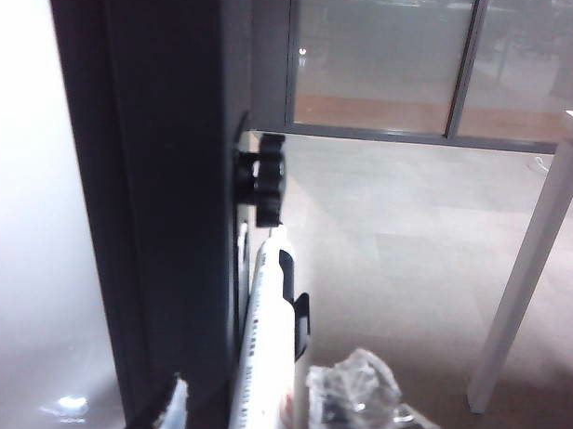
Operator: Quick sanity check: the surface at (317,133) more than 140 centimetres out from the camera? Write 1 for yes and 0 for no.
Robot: 1
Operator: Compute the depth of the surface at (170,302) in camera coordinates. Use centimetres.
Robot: 10 centimetres
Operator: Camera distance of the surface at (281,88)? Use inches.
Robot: 102 inches
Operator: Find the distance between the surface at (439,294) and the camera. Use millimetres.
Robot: 1466 millimetres
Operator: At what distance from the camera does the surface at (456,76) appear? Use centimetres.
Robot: 247 centimetres
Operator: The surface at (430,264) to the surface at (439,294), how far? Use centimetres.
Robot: 18 centimetres
